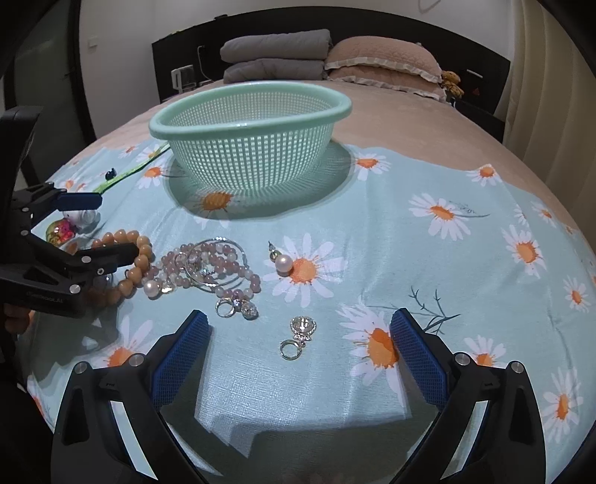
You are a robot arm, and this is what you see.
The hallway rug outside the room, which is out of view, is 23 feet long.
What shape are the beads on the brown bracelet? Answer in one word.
Round
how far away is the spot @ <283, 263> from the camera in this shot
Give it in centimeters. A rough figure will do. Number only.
15
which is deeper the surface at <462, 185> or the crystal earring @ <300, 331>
surface at <462, 185>
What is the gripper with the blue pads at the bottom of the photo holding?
Nothing, it's open
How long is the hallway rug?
The hallway rug is 23 feet long.
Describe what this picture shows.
An open gripper with blue pads faces some jewelry and a pale green plastic basket on a light blue daisy-print cloth spread over a bed.
